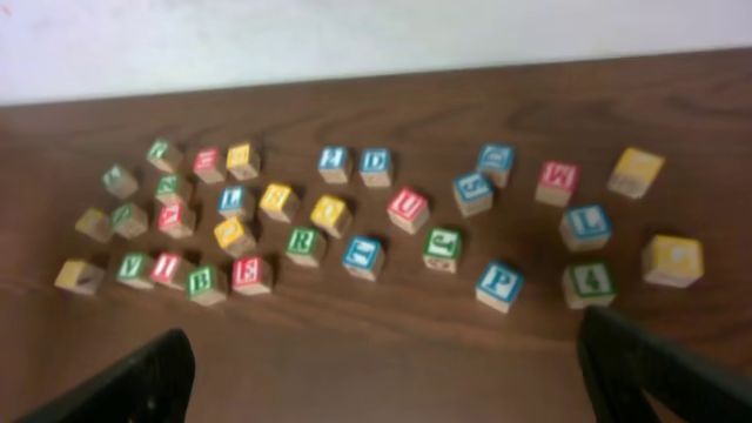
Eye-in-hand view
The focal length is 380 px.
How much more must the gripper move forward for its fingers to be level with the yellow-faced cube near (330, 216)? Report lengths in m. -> Along the tool axis, the yellow-faced cube near (330, 216) sits beyond the tool tip by 0.290 metres.
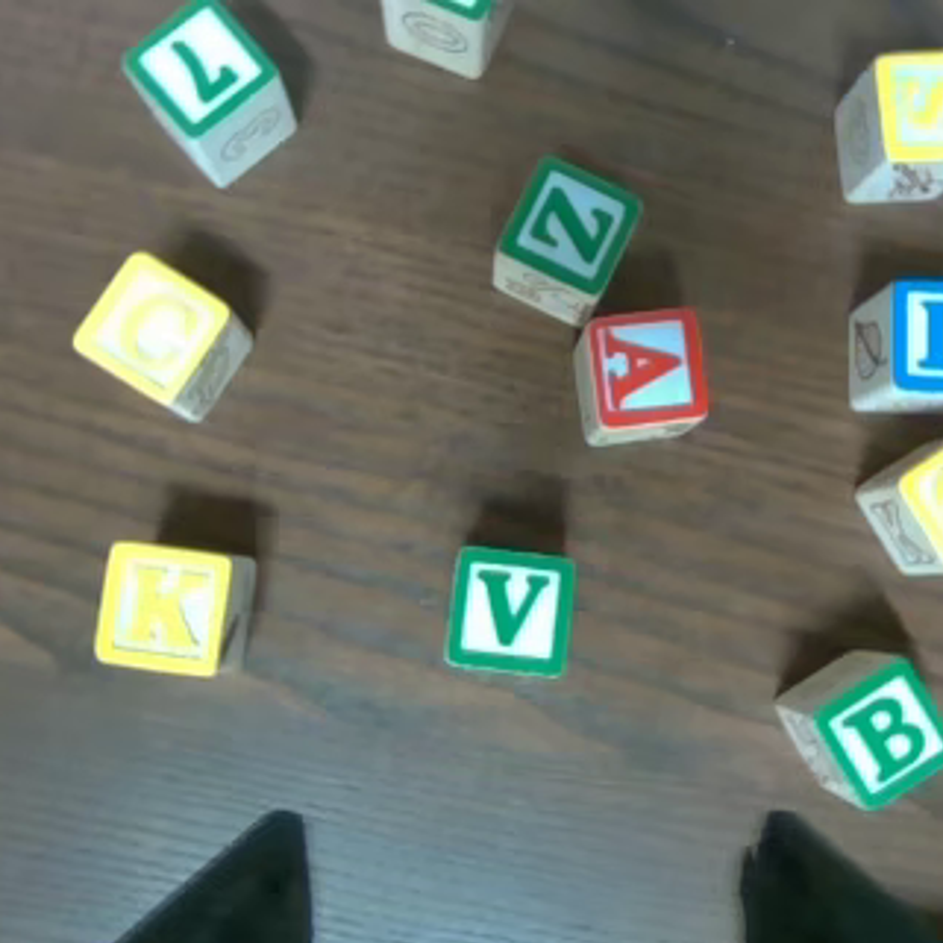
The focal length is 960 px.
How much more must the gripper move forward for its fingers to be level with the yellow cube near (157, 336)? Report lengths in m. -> Along the tool axis, the yellow cube near (157, 336) sits beyond the tool tip by 0.165 metres.
